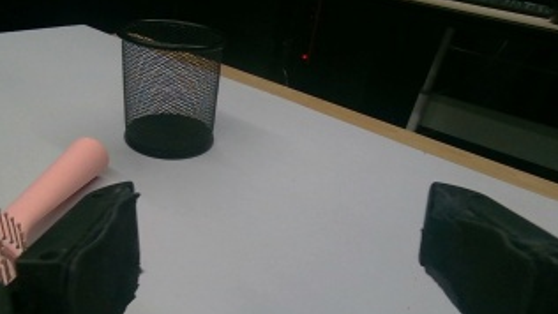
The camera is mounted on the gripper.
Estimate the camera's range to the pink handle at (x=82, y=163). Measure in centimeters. The camera is 26.6 cm from the pink handle at (x=82, y=163).
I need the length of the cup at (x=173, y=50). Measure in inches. 5.0 in, roughly.
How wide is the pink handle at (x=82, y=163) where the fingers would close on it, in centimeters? 2.3 cm wide.
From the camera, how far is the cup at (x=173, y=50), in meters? Roughly 0.285 m.
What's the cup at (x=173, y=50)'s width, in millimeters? Around 77 mm across.
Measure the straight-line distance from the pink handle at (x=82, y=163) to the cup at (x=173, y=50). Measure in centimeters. It's about 10.5 cm.
